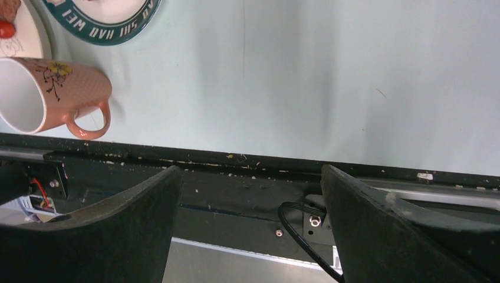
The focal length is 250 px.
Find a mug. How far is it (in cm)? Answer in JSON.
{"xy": [52, 91], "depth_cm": 26.5}
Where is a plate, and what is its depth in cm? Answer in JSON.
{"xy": [105, 22], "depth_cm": 31.5}
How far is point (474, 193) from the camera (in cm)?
26.0
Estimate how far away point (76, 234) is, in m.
0.061
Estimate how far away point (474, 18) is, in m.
0.217
